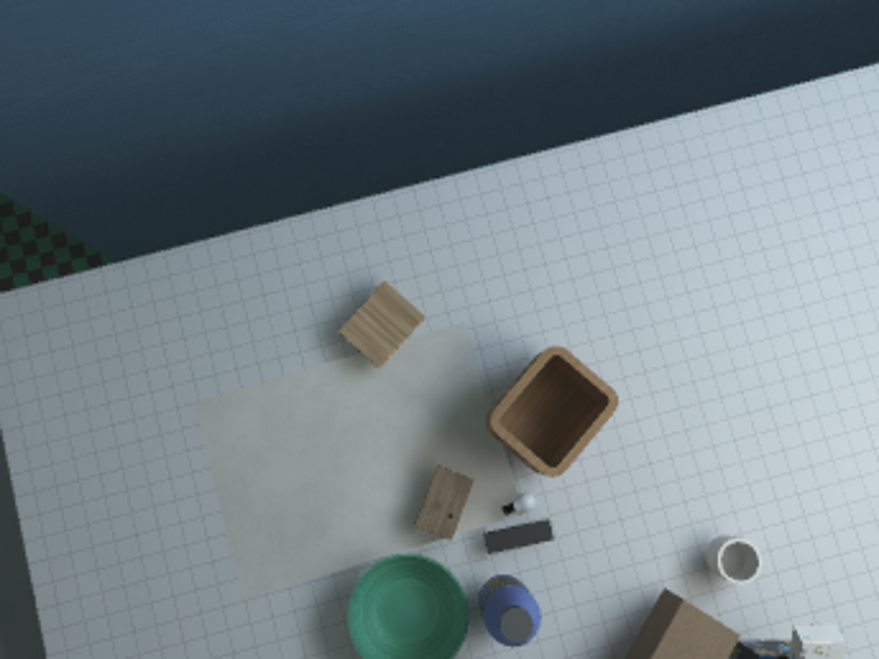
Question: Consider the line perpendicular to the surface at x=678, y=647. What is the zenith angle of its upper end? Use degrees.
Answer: 1 deg

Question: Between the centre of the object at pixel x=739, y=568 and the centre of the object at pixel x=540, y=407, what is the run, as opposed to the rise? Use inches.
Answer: 9.4 in

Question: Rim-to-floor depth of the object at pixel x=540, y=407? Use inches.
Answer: 3.0 in

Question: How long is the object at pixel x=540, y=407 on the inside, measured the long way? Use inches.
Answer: 3.6 in

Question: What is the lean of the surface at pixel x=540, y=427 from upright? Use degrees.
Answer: 90 deg

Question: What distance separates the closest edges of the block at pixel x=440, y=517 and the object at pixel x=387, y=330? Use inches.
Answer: 4.7 in

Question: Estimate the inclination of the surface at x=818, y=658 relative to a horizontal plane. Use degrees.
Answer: 29 deg

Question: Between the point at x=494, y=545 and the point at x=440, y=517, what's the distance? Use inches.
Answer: 2.5 in

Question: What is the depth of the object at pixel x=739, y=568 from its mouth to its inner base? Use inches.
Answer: 1.6 in

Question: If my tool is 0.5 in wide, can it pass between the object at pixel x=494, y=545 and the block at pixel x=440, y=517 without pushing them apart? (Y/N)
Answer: Y

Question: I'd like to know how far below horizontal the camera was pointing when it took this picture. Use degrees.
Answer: 84 deg

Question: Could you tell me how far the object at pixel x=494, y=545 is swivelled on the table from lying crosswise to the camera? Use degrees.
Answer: 12 deg

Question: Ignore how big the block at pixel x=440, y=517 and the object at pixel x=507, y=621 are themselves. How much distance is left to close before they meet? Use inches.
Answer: 2.2 in

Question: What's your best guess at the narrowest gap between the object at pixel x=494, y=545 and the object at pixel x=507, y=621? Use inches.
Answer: 1.0 in

